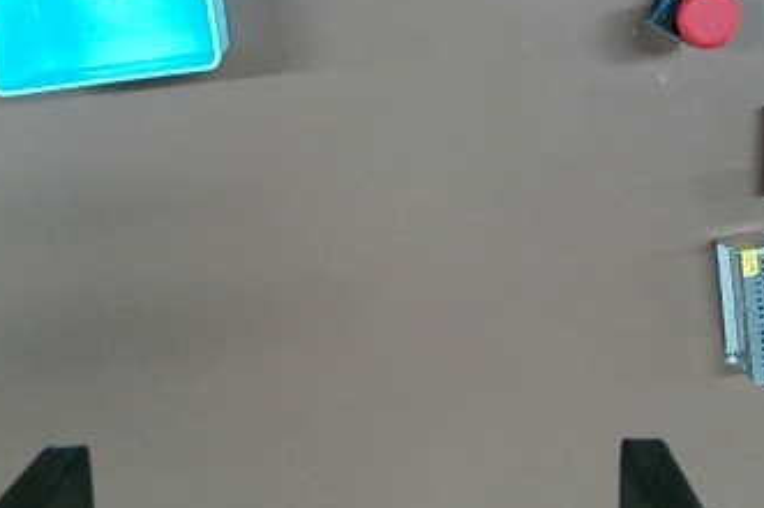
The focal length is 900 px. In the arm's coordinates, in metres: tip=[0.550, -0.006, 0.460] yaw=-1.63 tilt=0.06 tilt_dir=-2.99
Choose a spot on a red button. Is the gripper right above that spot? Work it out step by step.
Red button: pixel (712, 10)
Spot straight below the gripper: (396, 121)
Offset right in the image ≈ 0.194 m
Offset up in the image ≈ 0.074 m
Image right, in the arm's axes = (cos(yaw), sin(yaw)) = (cos(-1.63), sin(-1.63)) = (-0.059, -0.998)
Image up, in the arm's axes = (-sin(yaw), cos(yaw)) = (0.998, -0.059)
Move = offset right · image right + offset up · image up = 0.194 · (-0.059, -0.998) + 0.074 · (0.998, -0.059) = (0.062, -0.198) m
New position = tip + move = (0.550, -0.006) + (0.062, -0.198) = (0.612, -0.204) m
Length of the move = √(0.062² + (-0.198)²) = 0.207 m
Lined up (within 0.02 m)? 0.207 ≥ 0.02, so no
